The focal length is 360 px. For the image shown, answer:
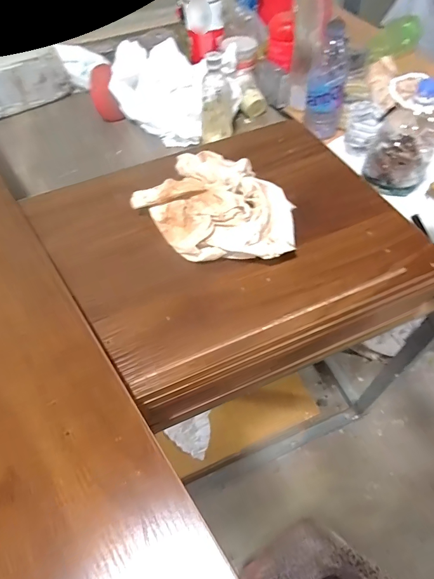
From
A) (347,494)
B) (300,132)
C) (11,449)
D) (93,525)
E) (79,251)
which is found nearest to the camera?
(93,525)

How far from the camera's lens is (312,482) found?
1.148 m

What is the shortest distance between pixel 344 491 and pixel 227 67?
122.5 centimetres

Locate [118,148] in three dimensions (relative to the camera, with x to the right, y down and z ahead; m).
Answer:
(-0.202, -0.291, 0.737)

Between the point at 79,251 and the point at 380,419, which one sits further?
the point at 380,419

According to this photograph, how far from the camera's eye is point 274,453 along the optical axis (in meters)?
1.183

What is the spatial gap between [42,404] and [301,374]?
107.5 cm

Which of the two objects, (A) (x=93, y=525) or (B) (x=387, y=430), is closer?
(A) (x=93, y=525)

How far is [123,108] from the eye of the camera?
761mm

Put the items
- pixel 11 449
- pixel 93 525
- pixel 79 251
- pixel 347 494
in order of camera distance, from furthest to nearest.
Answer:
pixel 347 494
pixel 79 251
pixel 11 449
pixel 93 525

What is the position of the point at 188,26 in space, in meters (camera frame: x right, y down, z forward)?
(-0.064, -0.579, 0.789)

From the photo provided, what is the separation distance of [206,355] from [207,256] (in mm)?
114

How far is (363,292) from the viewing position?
0.397 meters

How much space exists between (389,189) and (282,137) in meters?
0.206

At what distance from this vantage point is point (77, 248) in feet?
1.510

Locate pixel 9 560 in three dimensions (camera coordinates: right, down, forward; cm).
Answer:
(-14.9, 19.4, 25.5)

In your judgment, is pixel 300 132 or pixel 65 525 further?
pixel 300 132

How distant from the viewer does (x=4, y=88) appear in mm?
792

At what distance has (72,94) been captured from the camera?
34.68 inches

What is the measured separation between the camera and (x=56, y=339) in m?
0.356

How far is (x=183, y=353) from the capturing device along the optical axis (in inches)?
14.29

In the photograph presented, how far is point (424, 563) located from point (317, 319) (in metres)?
1.066

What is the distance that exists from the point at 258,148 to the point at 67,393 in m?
0.461
